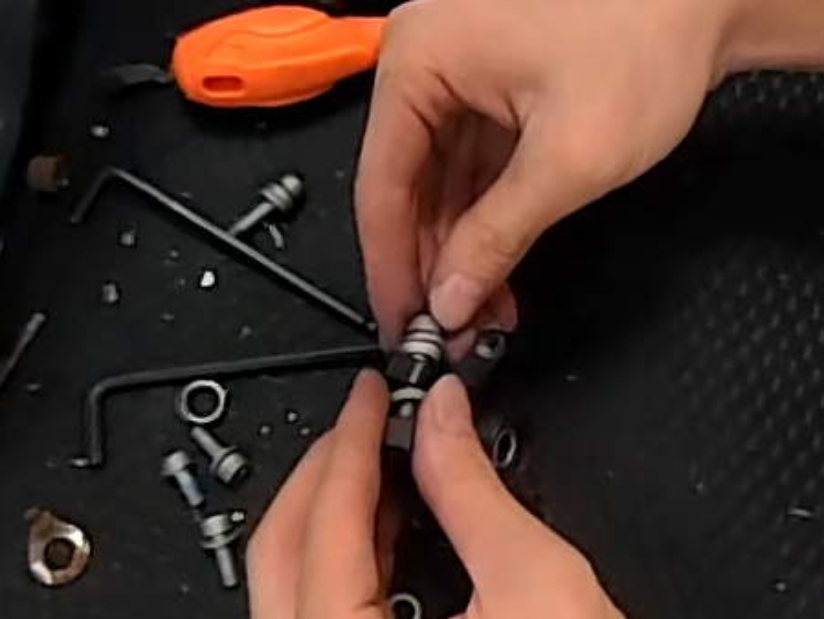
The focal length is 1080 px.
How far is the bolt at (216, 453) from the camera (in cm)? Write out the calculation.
Opposite edges: (190, 429), (246, 478)
Physical size ≈ 2.4 cm
Apparent size = sqrt((246 - 190)^2 + (478 - 429)^2) = 74 px
Depth = focal length * physical size / apparent size = 1080 * 2.4 / 74 = 35.0 cm
